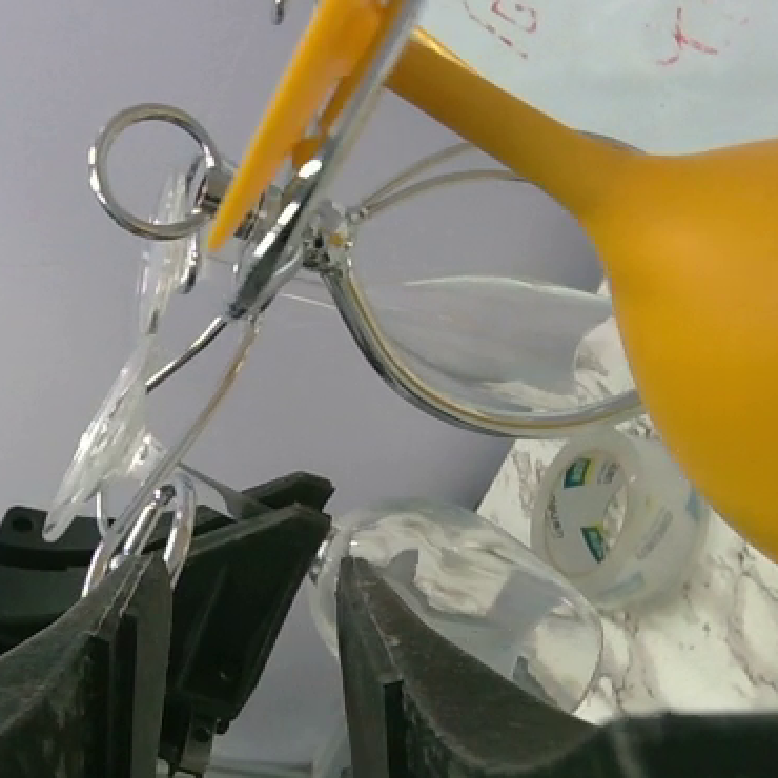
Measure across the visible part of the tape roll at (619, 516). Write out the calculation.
Actual size ≈ 11.0 cm
Opposite edges: (555, 461), (684, 575)
Apparent size = √((684 - 555)² + (575 - 461)²) = 172 px
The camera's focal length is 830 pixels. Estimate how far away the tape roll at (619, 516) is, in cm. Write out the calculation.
Depth = focal length · actual size / apparent size = 830 · 11.0 / 172 = 53.1 cm
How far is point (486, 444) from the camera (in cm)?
73.8
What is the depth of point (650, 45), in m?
0.42
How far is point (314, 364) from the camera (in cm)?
68.3
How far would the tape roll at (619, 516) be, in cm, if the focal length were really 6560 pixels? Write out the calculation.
Depth = focal length · actual size / apparent size = 6560 · 11.0 / 172 = 419.5 cm
